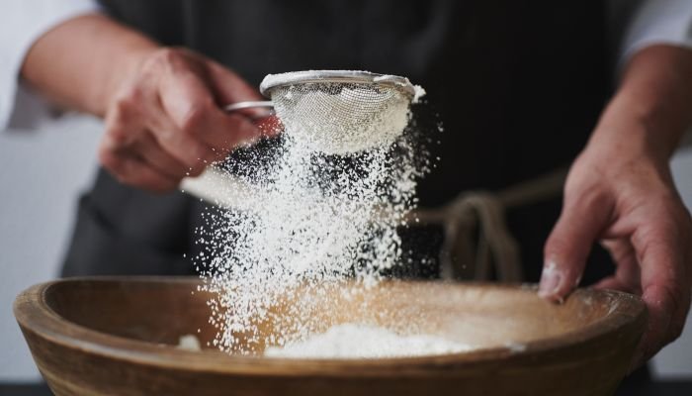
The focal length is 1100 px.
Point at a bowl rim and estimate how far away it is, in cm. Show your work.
Location: (255, 365)
Edges: (23, 331), (641, 331)
Span in pixels = 641 - 23 = 618 px
Actual span ≈ 29.8 cm
Depth = focal length * actual span / span in pixels = 1100 * 29.8 / 618 = 53.0 cm
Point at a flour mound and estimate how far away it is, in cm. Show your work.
Location: (365, 344)
Edges: (266, 349), (472, 347)
Span in pixels = sqrt((472 - 266)^2 + (349 - 347)^2) = 206 px
Actual span ≈ 13.5 cm
Depth = focal length * actual span / span in pixels = 1100 * 13.5 / 206 = 72.1 cm
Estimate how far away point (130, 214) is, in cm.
103.9
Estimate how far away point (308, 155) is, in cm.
72.1
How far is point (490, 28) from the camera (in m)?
0.998
